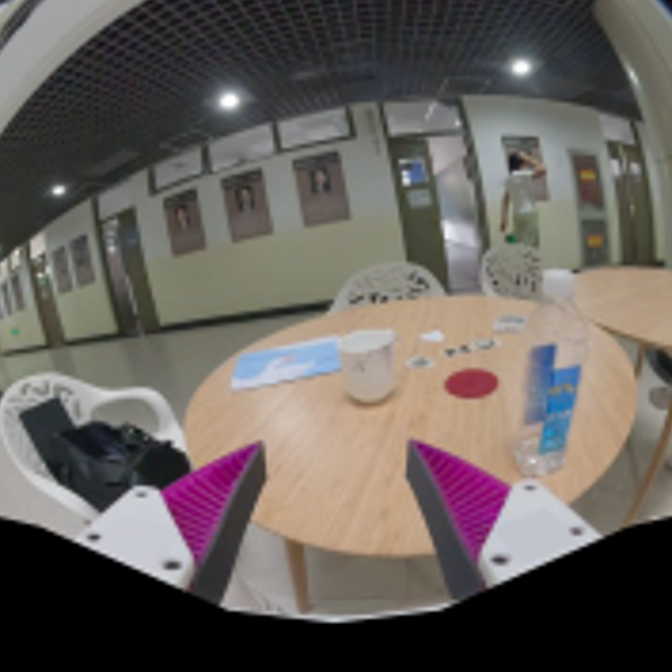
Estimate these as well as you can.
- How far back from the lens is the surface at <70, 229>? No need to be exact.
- about 3.8 metres
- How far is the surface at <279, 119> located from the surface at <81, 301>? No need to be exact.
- about 4.1 metres
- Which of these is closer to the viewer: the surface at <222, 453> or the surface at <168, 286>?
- the surface at <222, 453>
